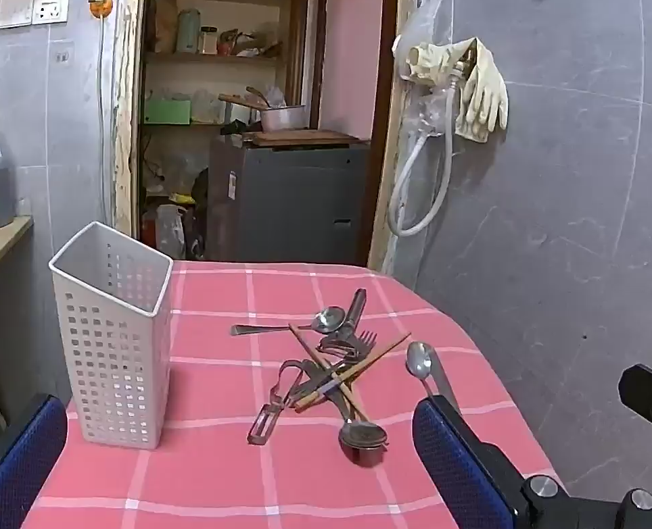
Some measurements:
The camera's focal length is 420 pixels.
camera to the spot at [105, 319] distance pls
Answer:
10.0 inches
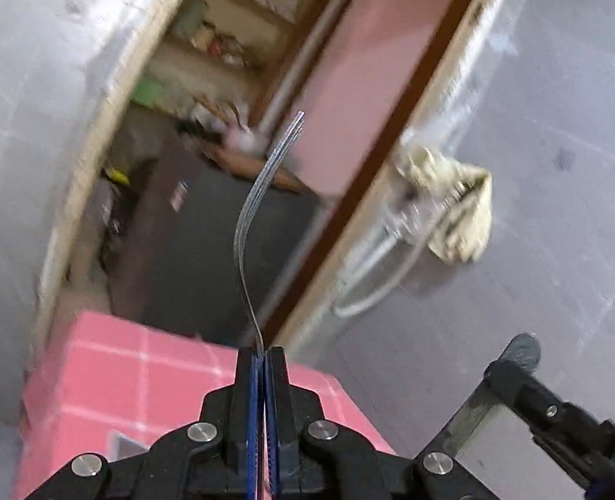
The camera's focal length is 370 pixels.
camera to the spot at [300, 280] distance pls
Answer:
45.2 inches
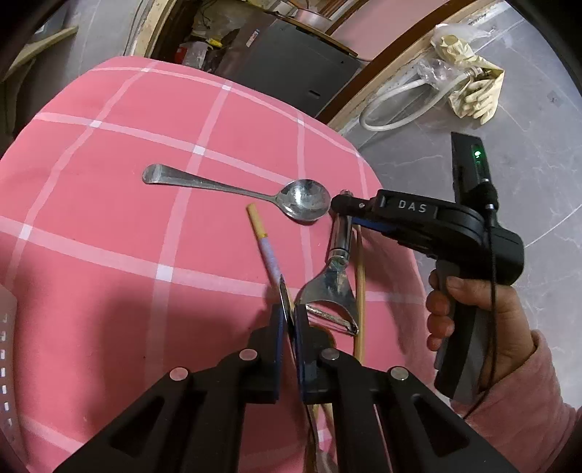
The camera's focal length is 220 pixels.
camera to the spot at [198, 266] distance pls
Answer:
4.9 inches
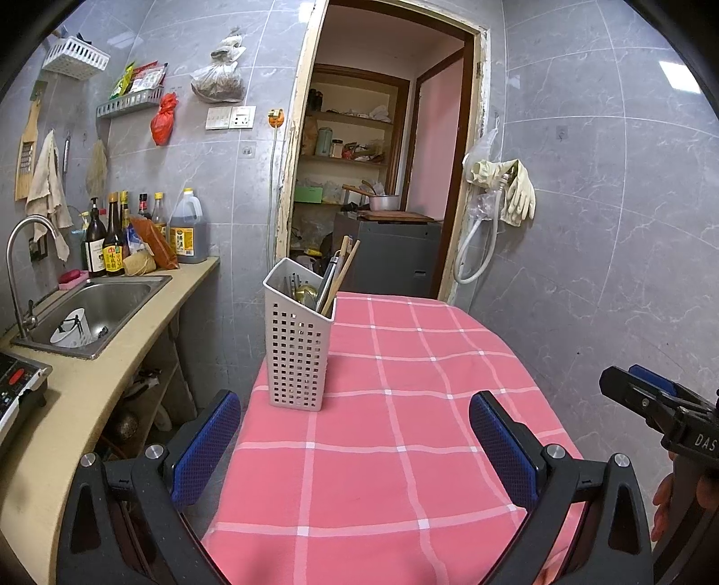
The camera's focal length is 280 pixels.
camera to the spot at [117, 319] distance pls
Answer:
24.2 inches
